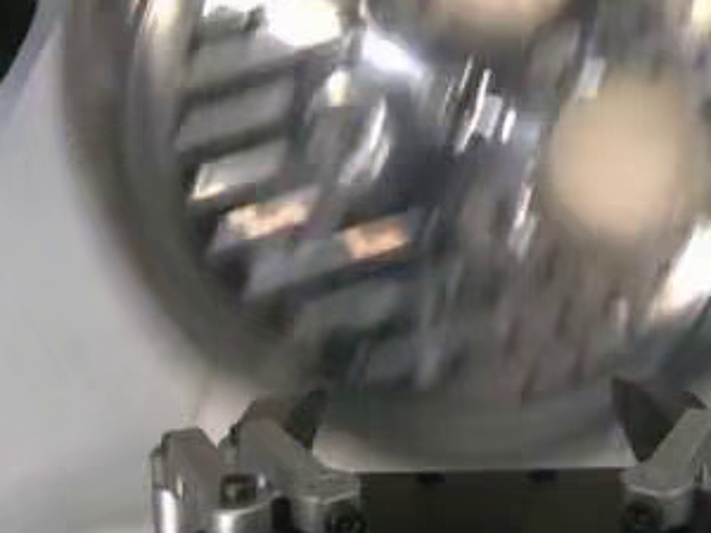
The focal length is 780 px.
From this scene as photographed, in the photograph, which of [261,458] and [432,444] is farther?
[432,444]

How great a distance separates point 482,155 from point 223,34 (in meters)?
0.124

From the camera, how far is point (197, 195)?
339 millimetres

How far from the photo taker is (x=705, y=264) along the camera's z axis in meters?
0.317

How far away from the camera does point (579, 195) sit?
32.1cm

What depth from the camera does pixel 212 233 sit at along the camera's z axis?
0.339 metres

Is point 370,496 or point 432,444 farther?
point 432,444

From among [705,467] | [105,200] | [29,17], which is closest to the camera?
[705,467]

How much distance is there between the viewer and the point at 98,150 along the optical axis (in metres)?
0.284

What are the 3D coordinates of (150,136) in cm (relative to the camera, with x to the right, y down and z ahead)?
(-8.4, -5.4, 33.4)

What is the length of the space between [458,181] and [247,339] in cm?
11.2

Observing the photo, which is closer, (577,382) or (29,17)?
(577,382)

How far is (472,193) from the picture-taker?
1.118ft

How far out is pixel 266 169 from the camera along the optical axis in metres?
0.341

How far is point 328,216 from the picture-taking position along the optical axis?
34.1 centimetres

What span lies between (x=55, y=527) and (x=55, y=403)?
0.231 ft

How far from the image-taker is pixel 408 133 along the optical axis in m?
0.343

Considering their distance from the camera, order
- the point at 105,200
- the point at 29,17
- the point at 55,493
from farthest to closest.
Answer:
1. the point at 29,17
2. the point at 55,493
3. the point at 105,200

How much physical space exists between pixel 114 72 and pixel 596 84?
0.201 metres

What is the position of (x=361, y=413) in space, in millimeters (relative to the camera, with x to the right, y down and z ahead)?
(4, 61, 331)

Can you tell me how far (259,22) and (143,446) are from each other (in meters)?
0.266

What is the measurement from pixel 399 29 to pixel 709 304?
180mm

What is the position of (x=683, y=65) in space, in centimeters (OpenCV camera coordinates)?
(14.9, -9.1, 33.5)
